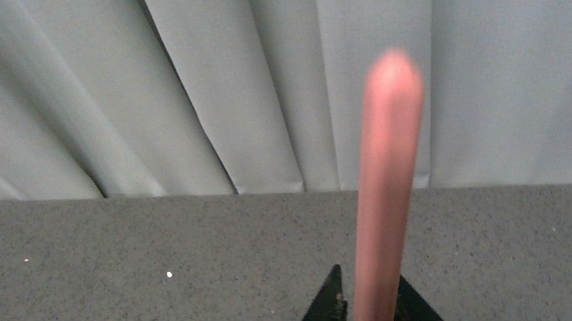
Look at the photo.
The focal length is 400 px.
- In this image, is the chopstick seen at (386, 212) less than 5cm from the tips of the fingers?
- Yes
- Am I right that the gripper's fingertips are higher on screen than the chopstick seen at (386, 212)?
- No
